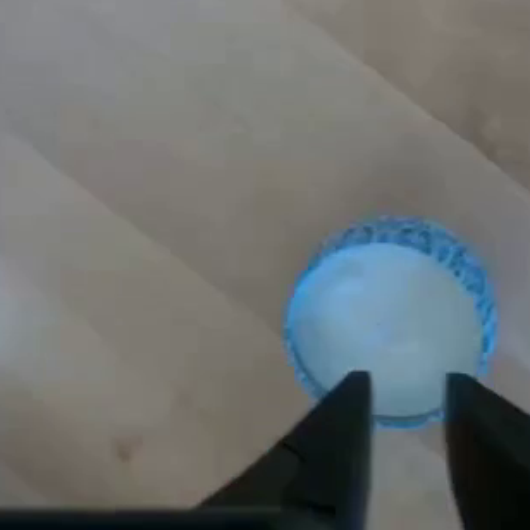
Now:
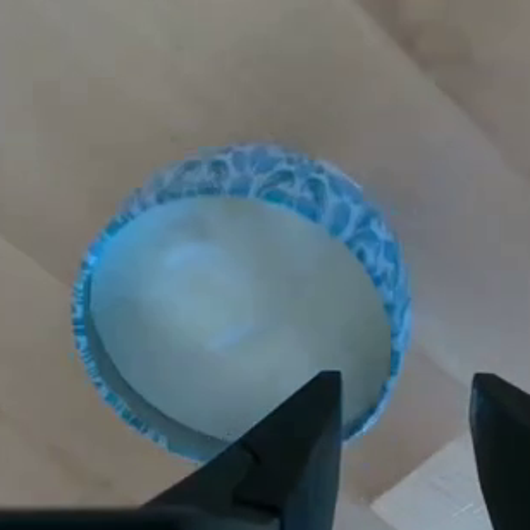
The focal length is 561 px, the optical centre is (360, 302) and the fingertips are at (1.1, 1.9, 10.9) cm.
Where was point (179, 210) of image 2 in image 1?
[346, 255]
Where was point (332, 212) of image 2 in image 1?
[438, 249]
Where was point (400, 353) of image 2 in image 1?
[489, 339]
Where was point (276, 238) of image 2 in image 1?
[404, 269]
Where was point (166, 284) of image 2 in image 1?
[337, 308]
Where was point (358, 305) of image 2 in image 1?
[457, 310]
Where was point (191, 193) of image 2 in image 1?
[352, 244]
